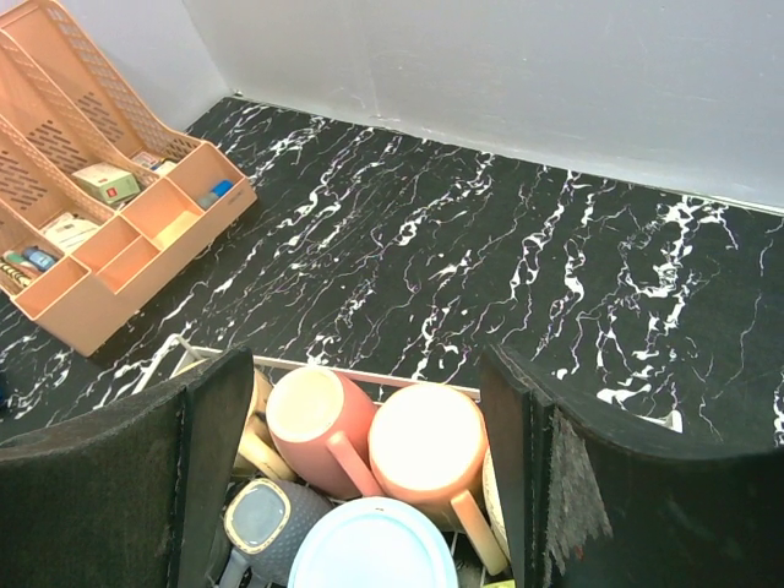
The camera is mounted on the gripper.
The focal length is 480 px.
<question>Verify: width of the mug at x=320, y=413 > 3.3 centimeters?
(A) No (B) Yes</question>
<answer>(B)</answer>
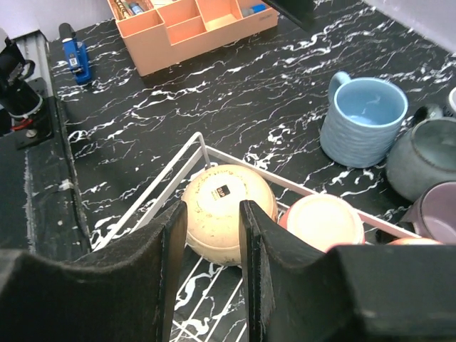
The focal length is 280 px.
<question>Verify: width of the blue cup > 5 centimeters?
(A) Yes (B) No</question>
<answer>(A)</answer>
